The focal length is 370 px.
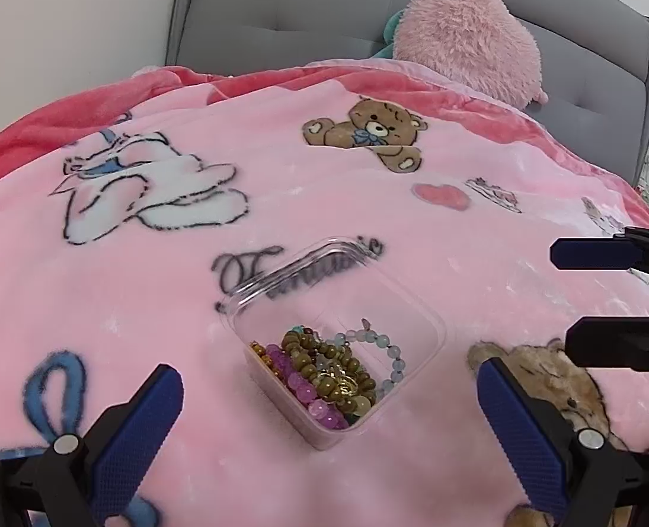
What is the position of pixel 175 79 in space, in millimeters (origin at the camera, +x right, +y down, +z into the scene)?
(-315, -388, 653)

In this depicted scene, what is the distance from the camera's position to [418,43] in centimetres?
67.9

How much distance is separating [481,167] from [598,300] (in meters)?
0.310

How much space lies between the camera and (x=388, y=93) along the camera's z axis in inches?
24.54

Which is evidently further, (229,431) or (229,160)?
(229,160)

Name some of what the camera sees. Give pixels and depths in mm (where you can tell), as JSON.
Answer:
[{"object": "pink fleece blanket", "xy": [40, 294], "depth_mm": 215}, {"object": "tangled beaded bracelets", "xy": [331, 372]}, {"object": "clear square plastic box", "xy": [242, 324]}]

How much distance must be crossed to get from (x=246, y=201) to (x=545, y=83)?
92.1 cm

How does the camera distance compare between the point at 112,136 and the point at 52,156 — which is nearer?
the point at 52,156

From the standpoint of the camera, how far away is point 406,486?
17.7 cm

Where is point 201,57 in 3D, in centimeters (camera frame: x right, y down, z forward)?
(-35.9, -59.6, 89.0)

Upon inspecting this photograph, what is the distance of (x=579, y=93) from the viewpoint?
781mm

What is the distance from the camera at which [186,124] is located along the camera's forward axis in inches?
18.53

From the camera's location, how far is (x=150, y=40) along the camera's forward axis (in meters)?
0.808

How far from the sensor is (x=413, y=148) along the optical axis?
0.524 metres

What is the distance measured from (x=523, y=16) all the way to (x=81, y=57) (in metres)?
1.139

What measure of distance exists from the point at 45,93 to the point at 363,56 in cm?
75.9

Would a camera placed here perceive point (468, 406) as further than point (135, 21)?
No

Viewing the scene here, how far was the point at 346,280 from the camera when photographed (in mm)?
301
